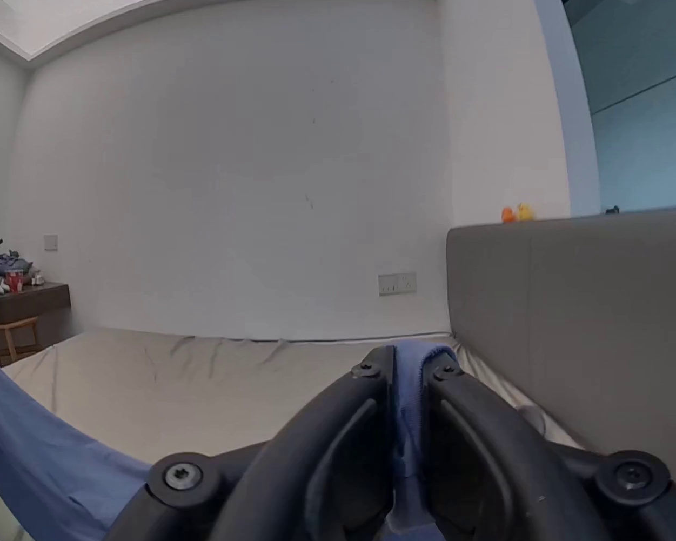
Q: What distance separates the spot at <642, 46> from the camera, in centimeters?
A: It's 222.3 cm away.
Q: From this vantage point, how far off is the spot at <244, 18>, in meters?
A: Around 1.310 m.
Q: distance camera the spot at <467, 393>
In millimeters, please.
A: I'd say 75 mm.
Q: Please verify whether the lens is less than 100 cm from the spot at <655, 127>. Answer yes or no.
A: No
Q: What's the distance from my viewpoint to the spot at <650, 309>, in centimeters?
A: About 29.3 cm.
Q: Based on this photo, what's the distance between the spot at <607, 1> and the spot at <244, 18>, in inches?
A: About 257.4 in apart.
